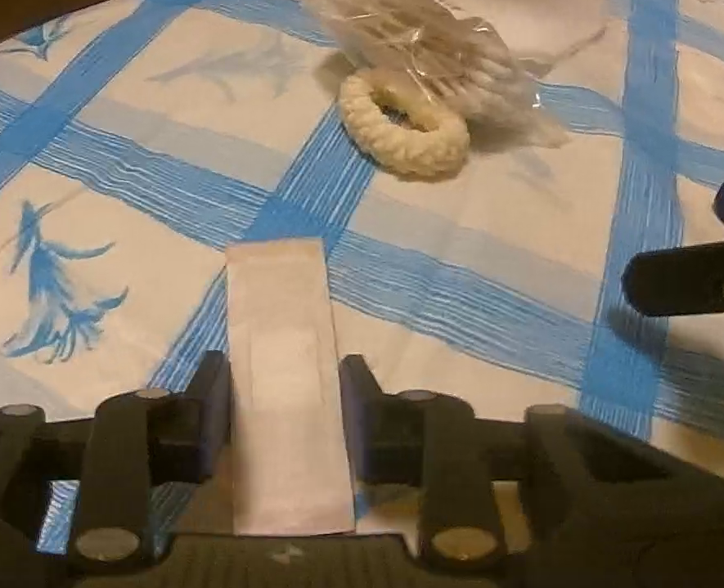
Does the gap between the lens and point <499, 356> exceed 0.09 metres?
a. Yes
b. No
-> a
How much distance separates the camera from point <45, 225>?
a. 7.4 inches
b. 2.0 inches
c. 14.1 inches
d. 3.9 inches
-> a
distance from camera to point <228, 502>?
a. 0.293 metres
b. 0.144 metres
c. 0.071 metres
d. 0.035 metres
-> b
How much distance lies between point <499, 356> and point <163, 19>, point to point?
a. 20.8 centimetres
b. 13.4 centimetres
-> a
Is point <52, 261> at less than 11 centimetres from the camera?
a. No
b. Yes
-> a
